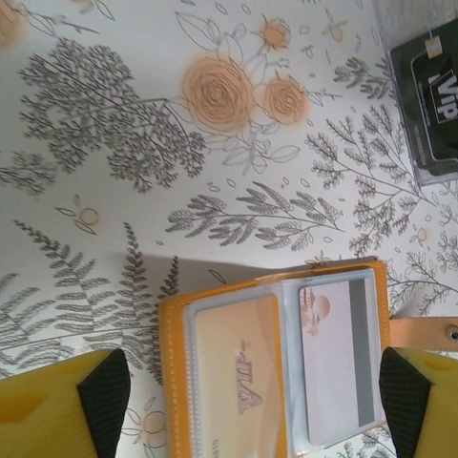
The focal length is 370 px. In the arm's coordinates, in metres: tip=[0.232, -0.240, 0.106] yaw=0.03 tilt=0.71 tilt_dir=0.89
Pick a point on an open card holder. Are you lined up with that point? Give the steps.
Open card holder: pixel (174, 383)
Where the gripper would land, going straight down: (166, 321)
Error right in the picture ≈ 0.002 m
Error up in the picture ≈ -0.026 m
Picture right, in the arm's axes = (cos(yaw), sin(yaw)) = (cos(0.03), sin(0.03)) = (1.000, 0.030)
Picture up, in the arm's axes = (-sin(yaw), cos(yaw)) = (-0.030, 1.000)
Move = error right · picture right + error up · picture up = 0.002 · (1.000, 0.030) + (-0.026) · (-0.030, 1.000) = (0.003, -0.026) m
Target = tip + move = (0.232, -0.240) + (0.003, -0.026) = (0.235, -0.266) m
Length of the move = √(0.003² + (-0.026)²) = 0.026 m
Lined up (within 0.02 m)? 0.026 ≥ 0.02, so no
